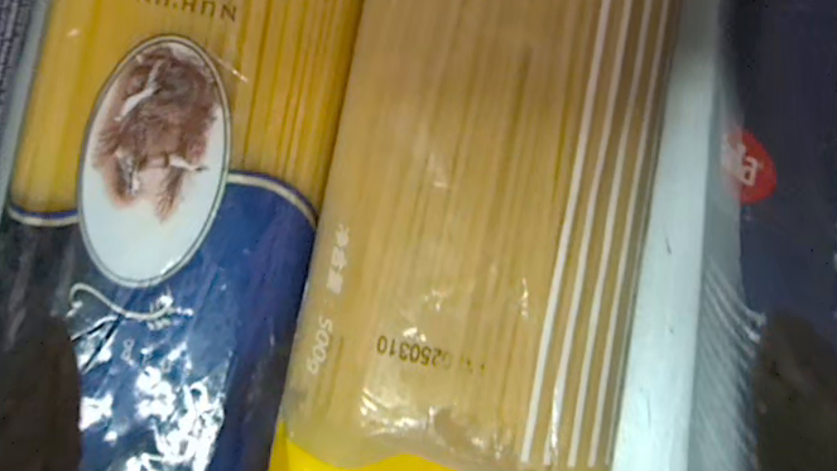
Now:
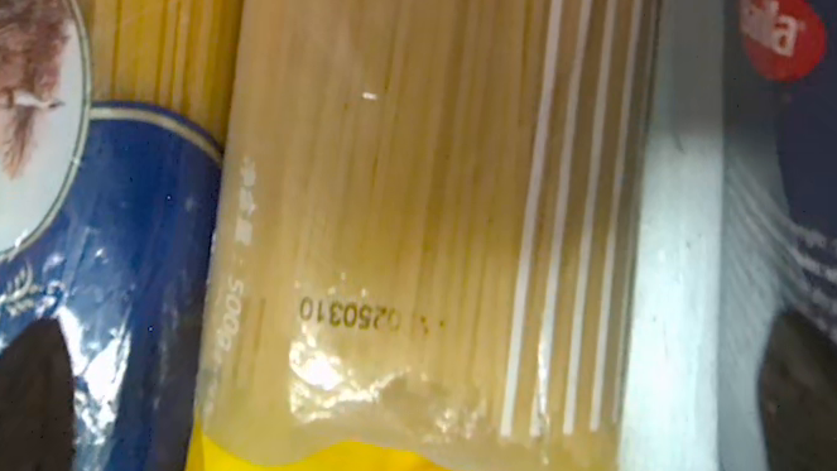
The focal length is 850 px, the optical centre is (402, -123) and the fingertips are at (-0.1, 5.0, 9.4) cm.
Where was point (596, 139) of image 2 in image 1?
[607, 236]
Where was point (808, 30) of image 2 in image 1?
[764, 169]
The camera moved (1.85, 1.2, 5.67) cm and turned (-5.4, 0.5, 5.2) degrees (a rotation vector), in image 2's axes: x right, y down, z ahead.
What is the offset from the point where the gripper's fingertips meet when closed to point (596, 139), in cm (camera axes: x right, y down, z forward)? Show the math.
Match in image 1: (607, 236)
Lens distortion: small, but non-square pixels can throw off triangulation
Depth by eye ≈ 15.5 cm
Right of the camera ≈ 3.6 cm
Down from the camera ≈ 4.5 cm
From the fingertips = (right, down, depth) - fingertips = (3.6, 4.5, 15.5) - (-0.1, 5.0, 9.4) = (3.7, -0.5, 6.1) cm
Between the fingers? no
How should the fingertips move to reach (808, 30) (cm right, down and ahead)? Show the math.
Match in image 1: (764, 169)
Lens distortion: small
Without the rotation = (764, 169) rotated by (5.4, -0.5, -5.2) degrees = (767, 49)
Parallax in x = 767 - 808 = -41 px
Pixels from centre = 767 - 402 = 365 px
Depth = (focal length * move right - pixels from centre * move ahead) / parallax = (850 * 1.85 - 365 * 5.67) / (-41) = (1572.5 - 2069.55) / (-41) = -497.05 / (-41) = 12.1 cm
Right of the camera = (x - centre x) * depth / focal length = (808 - 402) * 12.1 / 850 = 5.8 cm
Down from the camera = (y - centre y) * depth / focal length = (30 - (-123)) * 12.1 / 850 = 2.2 cm
From the fingertips = (right, down, depth) - fingertips = (5.8, 2.2, 12.1) - (-0.1, 5.0, 9.4) = (5.9, -2.8, 2.7) cm
Between the fingers? no
